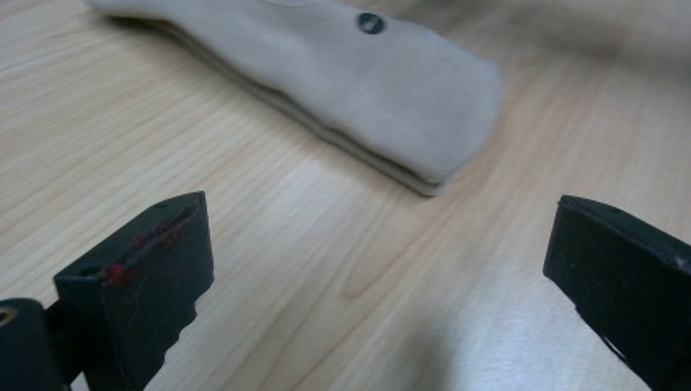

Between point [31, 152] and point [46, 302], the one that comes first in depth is point [46, 302].
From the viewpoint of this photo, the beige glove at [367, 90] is 16.9 centimetres away.
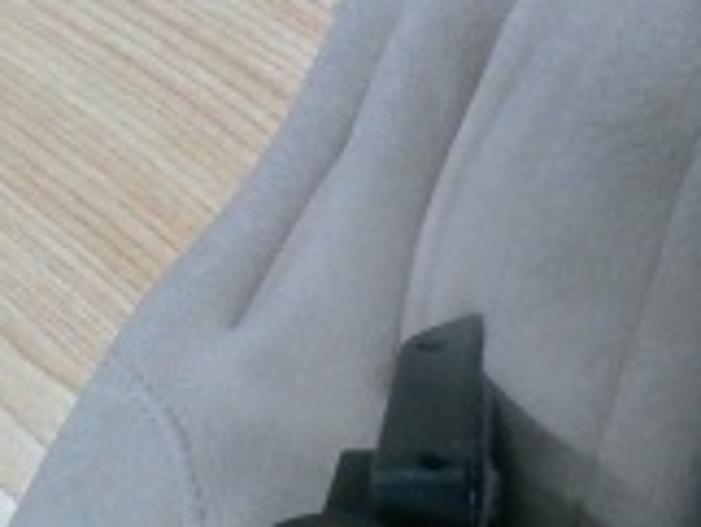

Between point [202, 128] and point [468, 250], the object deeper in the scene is point [202, 128].
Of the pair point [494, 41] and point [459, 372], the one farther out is point [494, 41].
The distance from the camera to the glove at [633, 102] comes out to 8.8 centimetres.
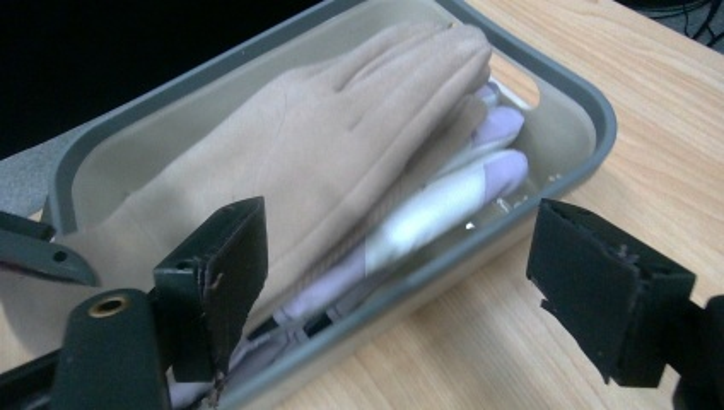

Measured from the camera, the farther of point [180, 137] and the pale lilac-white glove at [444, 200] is point [180, 137].
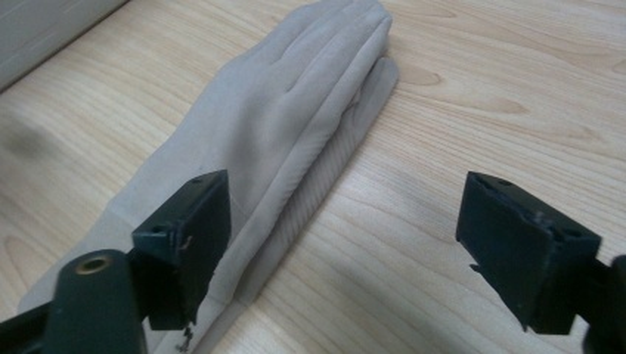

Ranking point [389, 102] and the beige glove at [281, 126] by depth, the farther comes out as point [389, 102].
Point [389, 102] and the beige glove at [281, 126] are 7.5 centimetres apart.
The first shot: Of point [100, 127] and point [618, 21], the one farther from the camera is point [618, 21].
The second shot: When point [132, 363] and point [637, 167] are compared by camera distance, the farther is point [132, 363].
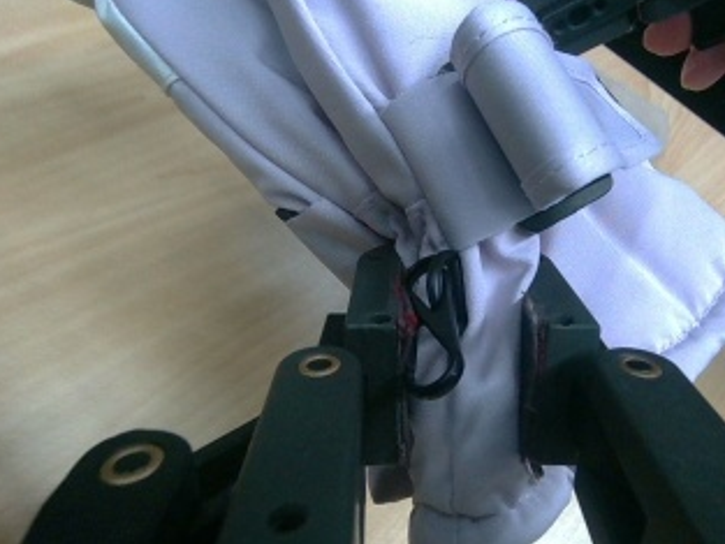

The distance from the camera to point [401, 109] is 8.8 centimetres.
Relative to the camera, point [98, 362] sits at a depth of 21.5 centimetres.
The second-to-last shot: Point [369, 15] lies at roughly 18.9 centimetres from the camera.
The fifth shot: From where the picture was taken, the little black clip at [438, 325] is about 8.7 centimetres away.
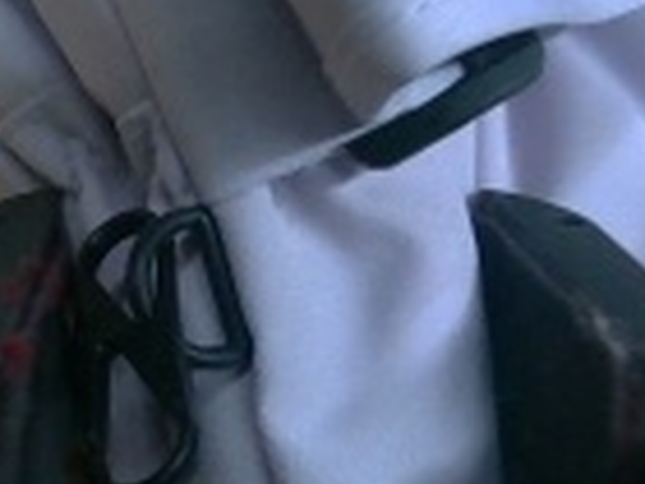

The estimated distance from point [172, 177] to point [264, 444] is 2.5 centimetres.
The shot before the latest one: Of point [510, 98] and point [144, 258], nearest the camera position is point [510, 98].
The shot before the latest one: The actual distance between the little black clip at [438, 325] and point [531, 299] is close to 1.7 centimetres.
